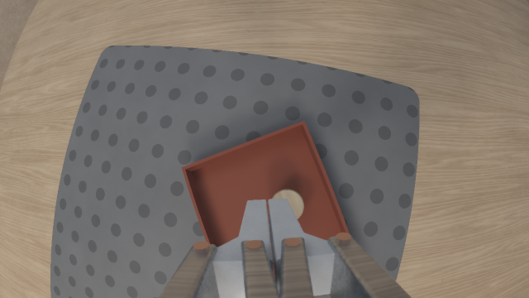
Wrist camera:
The in-plane displacement between the gripper axis and the spot at pixel x=176, y=88 amounts to 0.086 meters left and 0.067 meters up.
I need to move sideways to line up with the cylinder located at x=293, y=200, and the move is 0.023 meters right.
Aligning the TCP with the spot at pixel x=131, y=253 requires a shift to the left.
The camera sees the tray located at x=261, y=179 at a depth of 0.211 meters.
To aim directly at the spot at pixel x=131, y=253, the end effector must shift, in its own camera frame, down.
For the jaws to reach the spot at pixel x=355, y=36, they need to travel 0.102 meters right, 0.126 meters up and 0.151 meters forward.
